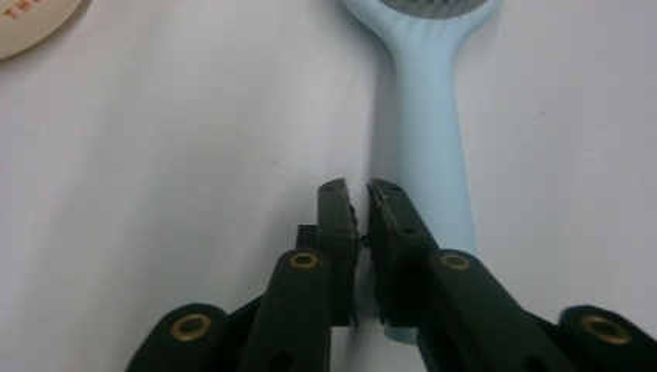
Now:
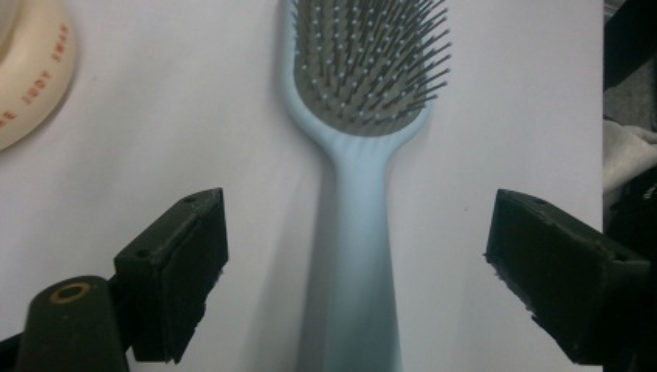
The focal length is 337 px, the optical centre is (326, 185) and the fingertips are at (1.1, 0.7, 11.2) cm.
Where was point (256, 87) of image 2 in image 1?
out of view
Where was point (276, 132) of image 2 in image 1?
[325, 25]
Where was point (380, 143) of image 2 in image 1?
[449, 26]
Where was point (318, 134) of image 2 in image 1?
[375, 17]
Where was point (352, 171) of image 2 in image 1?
[417, 57]
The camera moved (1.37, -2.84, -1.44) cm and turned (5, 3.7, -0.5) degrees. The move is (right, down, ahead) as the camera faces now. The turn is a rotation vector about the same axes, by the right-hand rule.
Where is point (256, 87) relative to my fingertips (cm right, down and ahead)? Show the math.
In image 1: out of view, so can't triangulate
Depth by eye ~ 16.2 cm
Right of the camera = (x - centre x) * depth / focal length = (256 - 326) * 16.2 / 337 = -3.4 cm
Down from the camera = (y - centre y) * depth / focal length = (87 - 185) * 16.2 / 337 = -4.7 cm
Offset = (right, down, depth) - fingertips = (-3.4, -4.7, 16.2) - (1.1, 0.7, 11.2) = (-4.5, -5.4, 5.0) cm
Would the fingertips close on that exact spot? no
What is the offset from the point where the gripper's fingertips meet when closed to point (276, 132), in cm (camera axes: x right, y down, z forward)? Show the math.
In image 1: (325, 25)
Lens distortion: small
Corrected for the turn = (325, 25) rotated by (-5, -3.7, 0.5) degrees = (305, 59)
Disparity in y = 59 - 132 = -73 px
Pixels from centre = 59 - 185 = -126 px
Depth = (focal length * move down - pixels from centre * move ahead) / disparity = (337 * (-2.84) - (-126) * (-1.44)) / (-73) = (-957.08 - 181.44) / (-73) = -1138.52 / (-73) = 15.6 cm
Right of the camera = (x - centre x) * depth / focal length = (276 - 326) * 15.6 / 337 = -2.3 cm
Down from the camera = (y - centre y) * depth / focal length = (132 - 185) * 15.6 / 337 = -2.5 cm
Offset = (right, down, depth) - fingertips = (-2.3, -2.5, 15.6) - (1.1, 0.7, 11.2) = (-3.4, -3.2, 4.4) cm
Would the fingertips close on that exact spot? no
